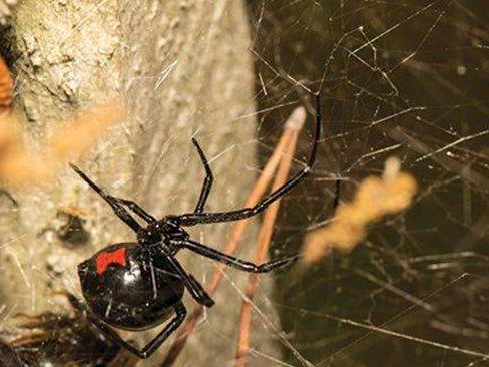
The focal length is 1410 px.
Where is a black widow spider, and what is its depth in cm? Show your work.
Location: (155, 261)
Edges: (89, 319), (320, 128)
Apparent size = √((320 − 89)² + (319 − 128)²) = 300 px
Actual size ≈ 2.7 cm
Depth = focal length × actual size ÷ apparent size = 1410 × 2.7 ÷ 300 = 12.7 cm
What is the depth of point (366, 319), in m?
0.161
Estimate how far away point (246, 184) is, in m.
0.149
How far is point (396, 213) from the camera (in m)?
0.156
